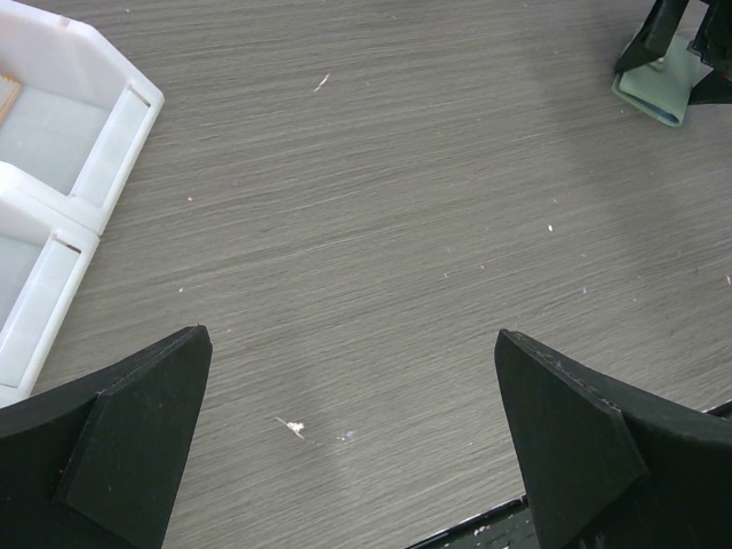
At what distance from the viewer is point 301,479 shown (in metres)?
0.331

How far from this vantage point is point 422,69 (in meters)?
0.467

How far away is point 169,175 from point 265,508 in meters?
0.253

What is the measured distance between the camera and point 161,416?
0.366ft

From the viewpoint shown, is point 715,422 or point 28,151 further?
point 28,151

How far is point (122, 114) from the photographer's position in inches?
13.46

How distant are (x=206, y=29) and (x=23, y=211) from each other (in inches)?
9.45

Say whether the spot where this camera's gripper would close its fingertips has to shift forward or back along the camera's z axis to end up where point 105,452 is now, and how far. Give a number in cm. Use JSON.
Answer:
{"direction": "back", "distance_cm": 6.2}

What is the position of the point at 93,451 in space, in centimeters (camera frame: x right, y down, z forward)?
(-4.7, 3.0, 8.3)

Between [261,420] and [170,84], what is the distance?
0.924ft

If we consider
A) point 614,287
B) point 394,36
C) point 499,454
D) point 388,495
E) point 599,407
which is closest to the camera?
point 599,407

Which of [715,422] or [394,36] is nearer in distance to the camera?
[715,422]

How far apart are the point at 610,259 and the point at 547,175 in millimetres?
94

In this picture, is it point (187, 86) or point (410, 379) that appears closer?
point (410, 379)

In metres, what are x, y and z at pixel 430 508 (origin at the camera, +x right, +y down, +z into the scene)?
(0.045, 0.163, 0.344)

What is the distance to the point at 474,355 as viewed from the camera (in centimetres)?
38.6

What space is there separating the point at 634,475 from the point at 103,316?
34.3 centimetres

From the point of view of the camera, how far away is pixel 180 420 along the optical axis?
124mm

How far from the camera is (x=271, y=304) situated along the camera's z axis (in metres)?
0.365

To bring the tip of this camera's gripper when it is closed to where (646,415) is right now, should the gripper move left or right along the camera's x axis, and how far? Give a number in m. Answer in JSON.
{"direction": "right", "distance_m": 0.051}

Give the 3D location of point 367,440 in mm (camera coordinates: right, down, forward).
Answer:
(1, 118, 349)

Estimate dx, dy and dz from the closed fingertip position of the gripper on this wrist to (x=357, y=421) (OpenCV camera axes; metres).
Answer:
(-0.001, 0.086, 0.202)

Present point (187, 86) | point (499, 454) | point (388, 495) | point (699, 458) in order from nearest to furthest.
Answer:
1. point (699, 458)
2. point (388, 495)
3. point (499, 454)
4. point (187, 86)

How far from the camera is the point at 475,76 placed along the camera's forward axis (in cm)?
47.8

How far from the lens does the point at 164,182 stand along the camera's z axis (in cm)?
37.7

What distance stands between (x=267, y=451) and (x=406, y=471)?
0.099 meters

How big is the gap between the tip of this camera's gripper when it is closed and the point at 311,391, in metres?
0.214
